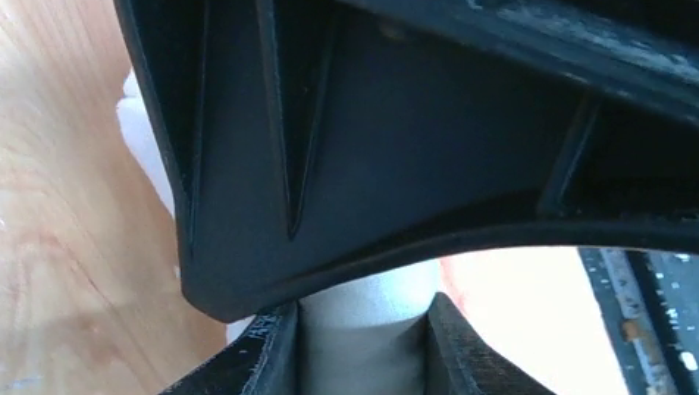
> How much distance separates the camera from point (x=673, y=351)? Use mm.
242mm
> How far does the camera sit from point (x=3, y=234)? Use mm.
138mm
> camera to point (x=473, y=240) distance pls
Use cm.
8.1cm
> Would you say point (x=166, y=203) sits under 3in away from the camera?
No
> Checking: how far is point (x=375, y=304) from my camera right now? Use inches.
4.8in
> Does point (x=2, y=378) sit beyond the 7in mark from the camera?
No
